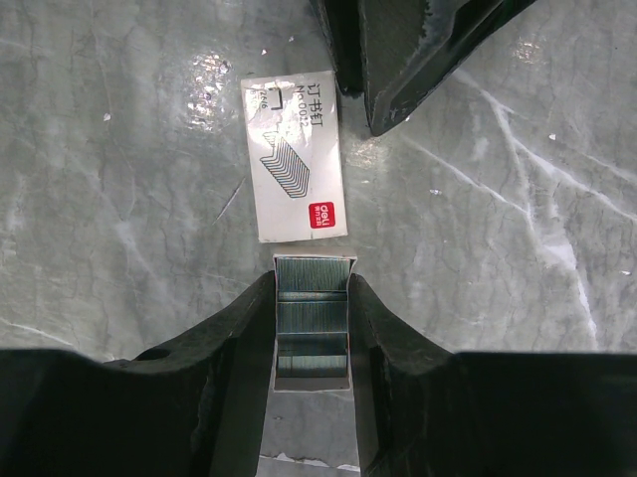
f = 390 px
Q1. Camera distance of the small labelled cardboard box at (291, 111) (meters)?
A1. ~0.126 meters.

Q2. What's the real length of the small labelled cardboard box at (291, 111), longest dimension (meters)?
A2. ~0.053 meters.

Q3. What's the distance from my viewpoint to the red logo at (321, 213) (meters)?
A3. ~0.132 meters.

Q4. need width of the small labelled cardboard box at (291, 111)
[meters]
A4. ~0.029 meters.

